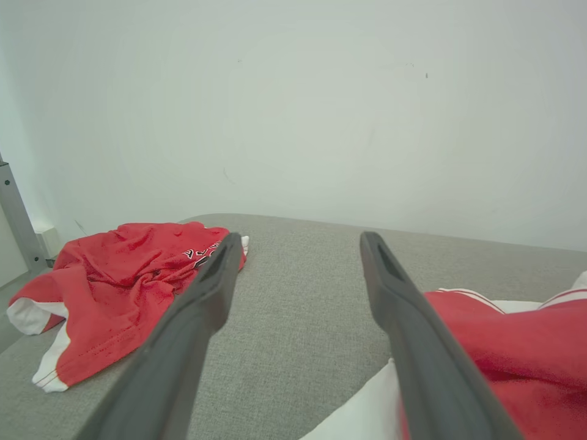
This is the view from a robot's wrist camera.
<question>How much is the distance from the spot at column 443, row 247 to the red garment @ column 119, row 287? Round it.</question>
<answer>Around 42 cm</answer>
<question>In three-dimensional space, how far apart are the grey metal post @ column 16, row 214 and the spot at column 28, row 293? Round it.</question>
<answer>Around 66 cm</answer>
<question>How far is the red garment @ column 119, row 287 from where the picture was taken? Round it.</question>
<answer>Around 32 cm</answer>
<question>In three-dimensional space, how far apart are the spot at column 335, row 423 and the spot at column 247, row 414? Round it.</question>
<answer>Around 6 cm</answer>
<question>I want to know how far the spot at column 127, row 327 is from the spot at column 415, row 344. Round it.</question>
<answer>Around 26 cm</answer>
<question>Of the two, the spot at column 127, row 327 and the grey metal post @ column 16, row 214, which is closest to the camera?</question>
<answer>The spot at column 127, row 327</answer>
